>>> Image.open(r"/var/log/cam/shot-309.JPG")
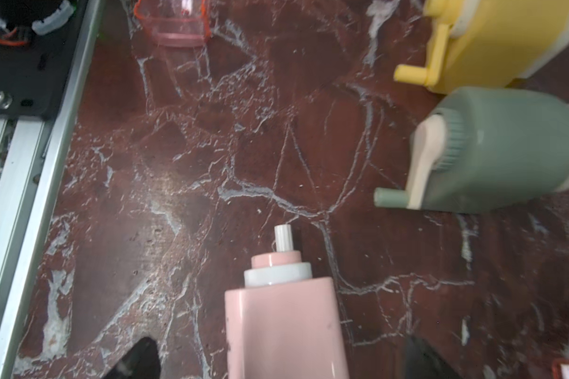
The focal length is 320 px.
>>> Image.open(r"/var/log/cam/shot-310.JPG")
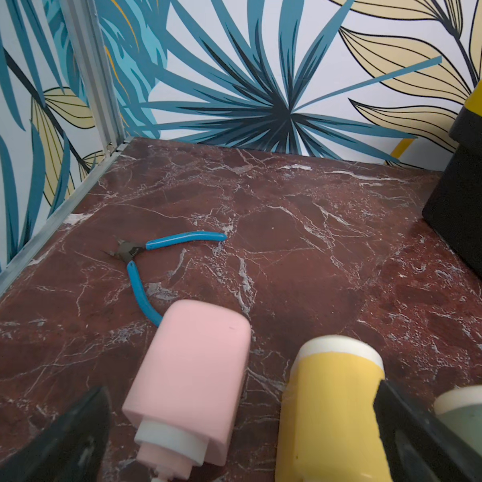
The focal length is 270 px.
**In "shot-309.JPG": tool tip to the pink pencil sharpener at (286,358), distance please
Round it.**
0.05 m.

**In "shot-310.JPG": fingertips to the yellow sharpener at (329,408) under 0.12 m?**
Yes.

